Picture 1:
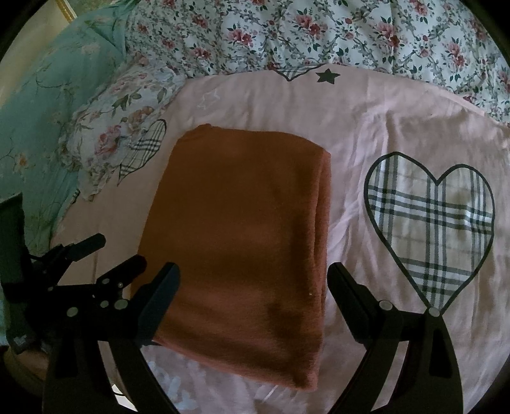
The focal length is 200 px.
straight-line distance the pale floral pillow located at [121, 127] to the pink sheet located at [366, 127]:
59.1cm.
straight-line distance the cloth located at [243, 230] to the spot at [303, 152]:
10.5cm.
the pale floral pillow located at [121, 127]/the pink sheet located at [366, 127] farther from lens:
The pale floral pillow.
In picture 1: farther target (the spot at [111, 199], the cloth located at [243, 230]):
The spot at [111, 199].
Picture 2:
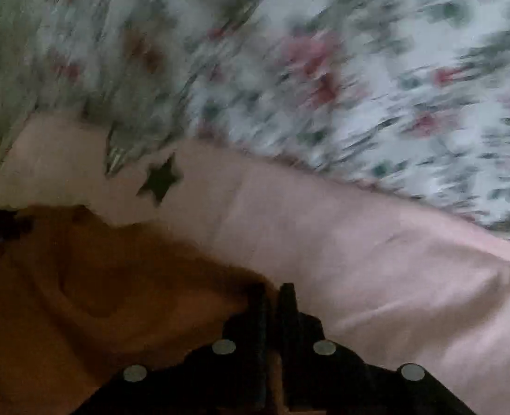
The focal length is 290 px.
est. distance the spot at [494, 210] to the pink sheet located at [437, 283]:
6.8cm.
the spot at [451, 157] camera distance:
14.9cm.
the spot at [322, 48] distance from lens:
14.2cm.
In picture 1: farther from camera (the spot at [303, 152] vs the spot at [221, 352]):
The spot at [303, 152].
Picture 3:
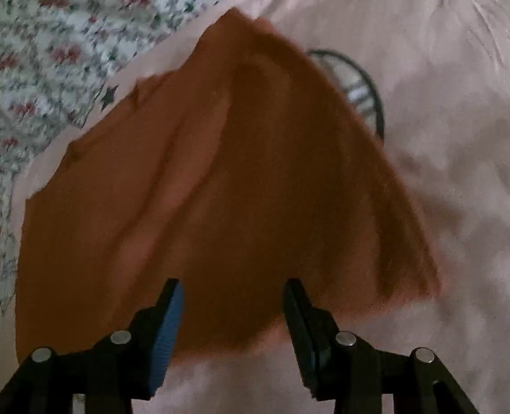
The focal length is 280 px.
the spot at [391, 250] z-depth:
12.4cm.
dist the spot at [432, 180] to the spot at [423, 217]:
2.3cm.
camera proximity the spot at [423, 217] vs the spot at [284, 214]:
The spot at [423, 217].
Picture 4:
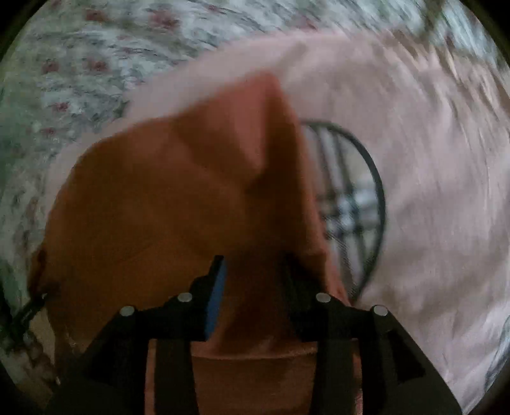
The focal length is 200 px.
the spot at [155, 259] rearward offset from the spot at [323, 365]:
9.3cm.
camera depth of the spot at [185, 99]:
21.1cm.
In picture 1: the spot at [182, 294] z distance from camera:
17.9cm.
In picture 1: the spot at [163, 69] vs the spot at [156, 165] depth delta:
7.7cm.
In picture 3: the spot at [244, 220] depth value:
17.8cm.
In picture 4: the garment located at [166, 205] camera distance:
14.8cm.
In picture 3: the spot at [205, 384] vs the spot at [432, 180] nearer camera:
The spot at [432, 180].
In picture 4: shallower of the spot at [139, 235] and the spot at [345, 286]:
The spot at [345, 286].
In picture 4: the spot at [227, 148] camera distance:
14.3cm.
